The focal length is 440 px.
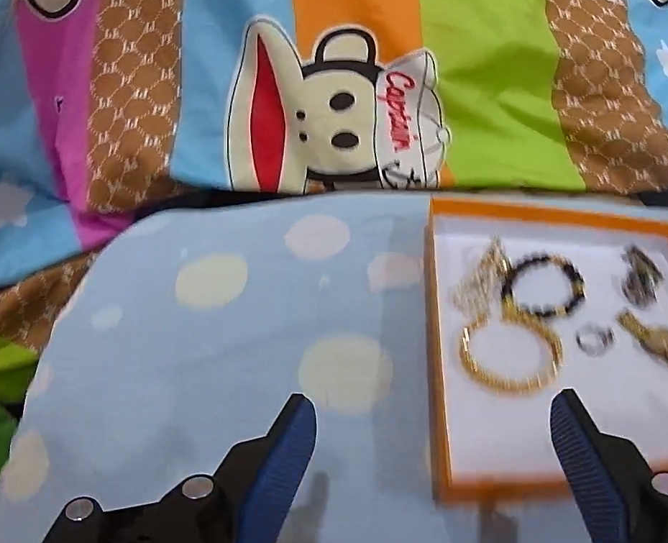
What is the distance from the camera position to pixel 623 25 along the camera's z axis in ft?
1.31

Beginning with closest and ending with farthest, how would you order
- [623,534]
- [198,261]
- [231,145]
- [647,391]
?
[623,534]
[647,391]
[198,261]
[231,145]

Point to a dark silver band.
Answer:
(638, 270)

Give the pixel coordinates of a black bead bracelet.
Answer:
(544,282)

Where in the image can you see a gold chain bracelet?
(505, 371)

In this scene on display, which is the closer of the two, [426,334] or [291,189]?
[426,334]

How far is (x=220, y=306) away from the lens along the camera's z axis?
0.894ft

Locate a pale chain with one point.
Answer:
[480, 274]

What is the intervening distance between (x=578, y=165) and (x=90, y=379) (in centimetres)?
48.6

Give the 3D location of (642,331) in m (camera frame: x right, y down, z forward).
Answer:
(0.192, 0.038, 0.227)

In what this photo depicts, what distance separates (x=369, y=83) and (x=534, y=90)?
0.18 meters

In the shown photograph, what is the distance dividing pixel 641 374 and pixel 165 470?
266mm

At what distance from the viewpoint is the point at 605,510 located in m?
0.06

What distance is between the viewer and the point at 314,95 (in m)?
0.37

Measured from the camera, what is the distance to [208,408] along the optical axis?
0.22 metres

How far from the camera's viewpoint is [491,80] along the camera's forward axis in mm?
404

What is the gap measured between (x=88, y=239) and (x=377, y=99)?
1.102 feet

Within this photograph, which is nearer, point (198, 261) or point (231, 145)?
point (198, 261)

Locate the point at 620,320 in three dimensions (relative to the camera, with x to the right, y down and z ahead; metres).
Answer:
(0.182, 0.032, 0.240)

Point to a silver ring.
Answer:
[595,338]

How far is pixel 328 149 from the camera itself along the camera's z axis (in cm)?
38.3

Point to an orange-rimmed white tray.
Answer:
(598, 413)

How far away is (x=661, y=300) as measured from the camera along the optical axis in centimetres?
25.2
